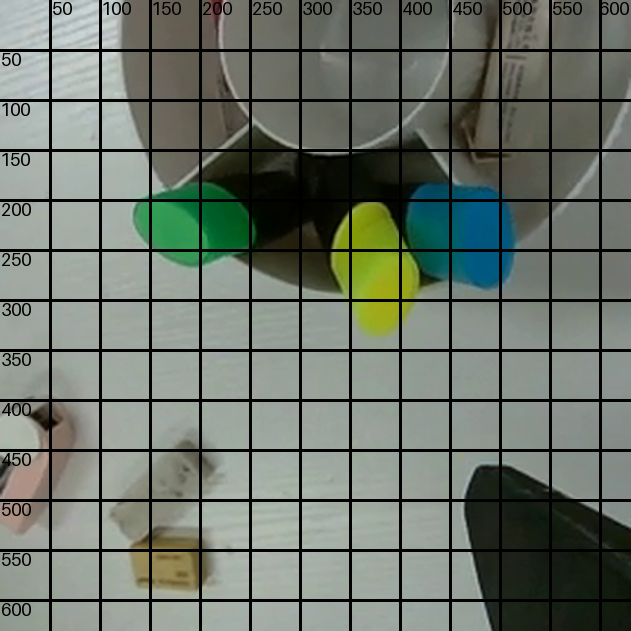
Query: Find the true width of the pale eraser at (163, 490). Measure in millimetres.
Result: roughly 25 mm
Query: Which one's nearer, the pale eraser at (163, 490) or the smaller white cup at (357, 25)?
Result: the smaller white cup
